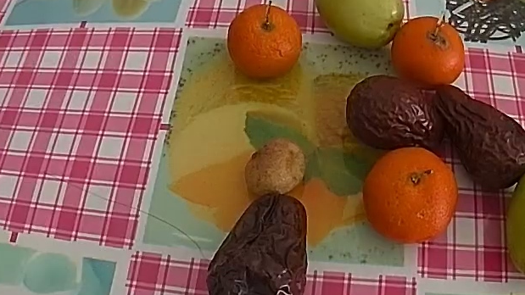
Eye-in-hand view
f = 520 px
If I want to set a napkin beside the small brown fruit at column 276, row 165 on the side away from the dark wrinkly fruit at column 389, row 112, which side of the small brown fruit at column 276, row 165 is that in the image, left or right? Format: JSON
Answer:
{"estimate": "left"}
If this photo were printed on thin paper and held up to a light, would the dark wrinkly fruit at column 389, row 112 look to the right or left of the dark wrinkled fruit at column 258, row 272 when seen from the front? Format: JSON
Answer:
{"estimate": "right"}
If you slide a card upward over the picture from the bottom, which of the dark wrinkly fruit at column 389, row 112 or the dark wrinkled fruit at column 258, row 272 disappears sooner? Format: JSON
Answer:
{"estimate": "the dark wrinkled fruit"}
